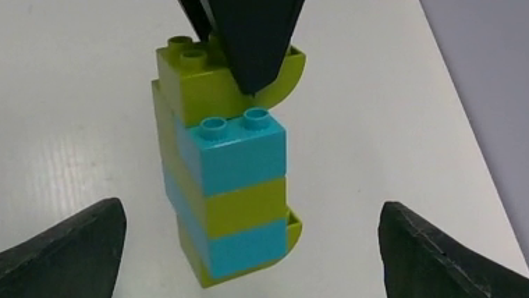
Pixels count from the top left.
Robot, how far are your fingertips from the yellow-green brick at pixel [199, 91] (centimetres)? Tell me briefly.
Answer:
Around 5.3 cm, I'd say.
